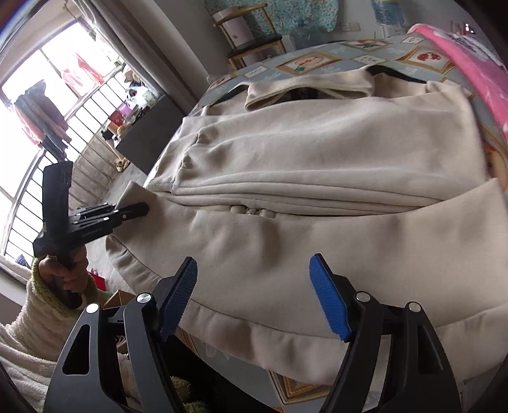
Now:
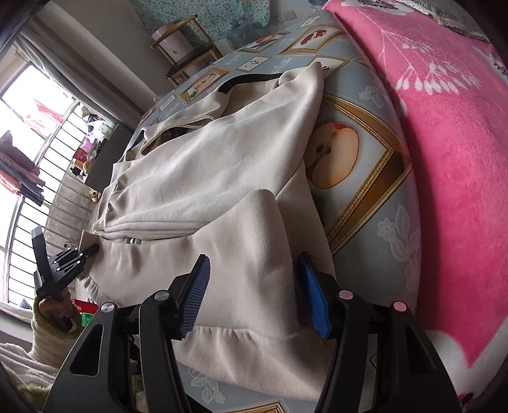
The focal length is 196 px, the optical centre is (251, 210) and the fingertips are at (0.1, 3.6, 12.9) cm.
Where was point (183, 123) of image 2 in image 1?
[328, 86]
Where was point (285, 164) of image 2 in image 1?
[482, 164]
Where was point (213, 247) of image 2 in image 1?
[450, 226]
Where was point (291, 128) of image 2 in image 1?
[474, 136]
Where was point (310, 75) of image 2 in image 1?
[461, 95]
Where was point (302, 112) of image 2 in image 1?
[473, 125]
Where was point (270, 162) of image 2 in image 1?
[470, 160]
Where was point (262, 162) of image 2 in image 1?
[460, 157]
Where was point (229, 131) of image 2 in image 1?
[412, 113]
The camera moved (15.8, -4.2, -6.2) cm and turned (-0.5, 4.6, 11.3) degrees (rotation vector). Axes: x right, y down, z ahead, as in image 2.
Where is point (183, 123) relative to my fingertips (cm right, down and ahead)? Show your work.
Same point in image 1: (328, 86)
Lens distortion: too large to triangulate
Depth by eye: about 27.2 cm
Right of the camera: about -10.6 cm
Down from the camera: about -13.7 cm
Offset = (right, down, depth) - fingertips = (-10.6, -13.7, 27.2) - (0.1, 3.6, 12.9) = (-10.7, -17.3, 14.3) cm
Between the fingers? no
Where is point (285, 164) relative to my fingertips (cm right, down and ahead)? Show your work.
Same point in image 1: (482, 164)
Lens distortion: too large to triangulate
Depth by eye: about 14.6 cm
Right of the camera = (x - centre x) * depth / focal length = (285 - 251) * 14.6 / 196 = 2.5 cm
Down from the camera = (y - centre y) * depth / focal length = (164 - 210) * 14.6 / 196 = -3.4 cm
Offset = (right, down, depth) - fingertips = (2.5, -3.4, 14.6) - (0.1, 3.6, 12.9) = (2.4, -7.0, 1.7) cm
Between the fingers? no
